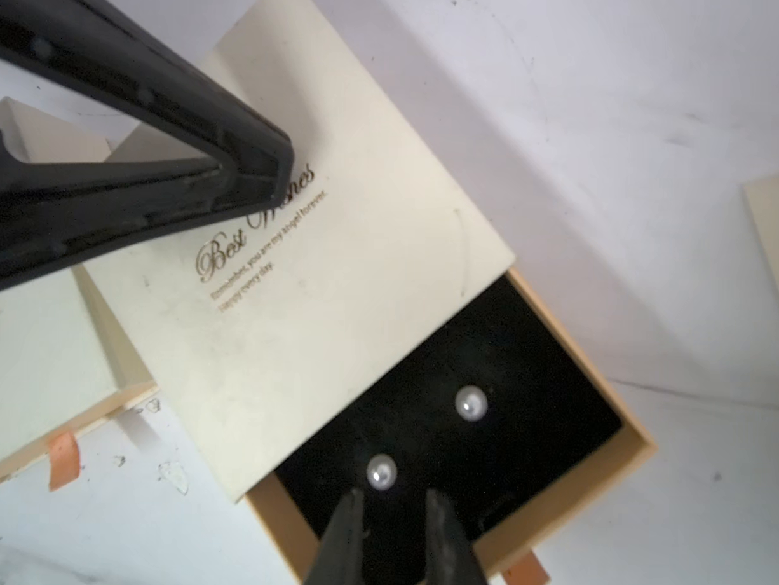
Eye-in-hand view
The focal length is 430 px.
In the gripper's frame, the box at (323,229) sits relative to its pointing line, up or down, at 51 millimeters up.
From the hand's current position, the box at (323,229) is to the left.
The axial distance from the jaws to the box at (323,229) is 39 millimeters.
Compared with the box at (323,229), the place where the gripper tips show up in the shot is lower.
